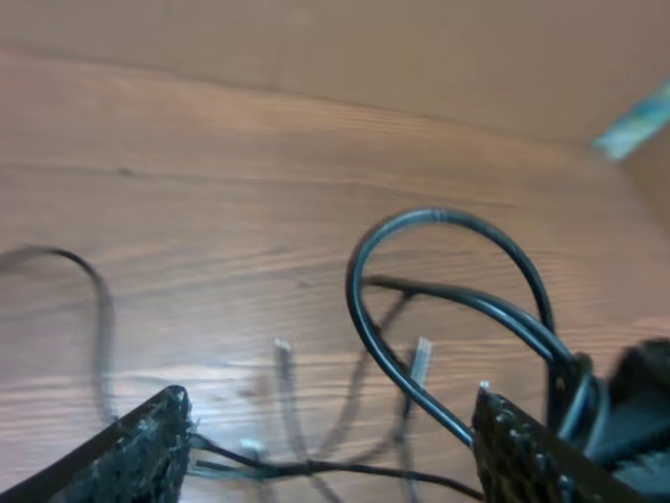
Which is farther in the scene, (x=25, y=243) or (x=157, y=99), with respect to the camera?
(x=157, y=99)

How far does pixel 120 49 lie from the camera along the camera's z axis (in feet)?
1.719

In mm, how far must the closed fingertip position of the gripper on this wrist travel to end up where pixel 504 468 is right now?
34

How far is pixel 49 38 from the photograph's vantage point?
49.6 cm

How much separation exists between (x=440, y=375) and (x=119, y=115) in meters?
0.449

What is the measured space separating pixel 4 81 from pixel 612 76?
866 millimetres

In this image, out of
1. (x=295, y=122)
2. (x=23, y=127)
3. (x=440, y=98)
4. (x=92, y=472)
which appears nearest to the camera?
(x=92, y=472)

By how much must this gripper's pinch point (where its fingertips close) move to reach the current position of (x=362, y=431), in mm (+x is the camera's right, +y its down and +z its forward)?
(25, 132, 322)

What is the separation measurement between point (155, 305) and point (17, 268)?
0.113 m

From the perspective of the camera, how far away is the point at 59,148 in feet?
1.471

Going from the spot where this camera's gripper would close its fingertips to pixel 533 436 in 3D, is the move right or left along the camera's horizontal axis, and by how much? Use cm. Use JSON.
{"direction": "right", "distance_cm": 3.2}

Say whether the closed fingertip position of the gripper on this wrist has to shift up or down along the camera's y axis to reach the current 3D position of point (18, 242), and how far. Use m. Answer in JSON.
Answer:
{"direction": "up", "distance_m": 0.042}

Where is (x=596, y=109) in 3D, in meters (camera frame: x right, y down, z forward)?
(0.483, -0.261, 0.825)

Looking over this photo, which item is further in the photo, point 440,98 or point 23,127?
point 440,98

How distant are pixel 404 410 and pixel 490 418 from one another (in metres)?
0.380

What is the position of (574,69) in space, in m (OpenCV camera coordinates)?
(0.385, -0.293, 0.721)

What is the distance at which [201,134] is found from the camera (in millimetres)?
529

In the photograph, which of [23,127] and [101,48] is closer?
[23,127]

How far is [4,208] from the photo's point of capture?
1.303 feet

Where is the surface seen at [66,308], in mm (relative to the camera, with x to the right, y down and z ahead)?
(-221, 47, 374)

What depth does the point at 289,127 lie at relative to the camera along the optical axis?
594 mm

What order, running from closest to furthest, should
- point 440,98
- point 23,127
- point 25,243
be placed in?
point 25,243
point 23,127
point 440,98

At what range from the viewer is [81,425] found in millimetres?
335

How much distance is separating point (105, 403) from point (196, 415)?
0.227 ft

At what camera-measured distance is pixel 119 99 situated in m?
0.510

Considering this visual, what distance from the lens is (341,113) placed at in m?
0.652

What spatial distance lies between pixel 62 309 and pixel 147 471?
0.353 metres
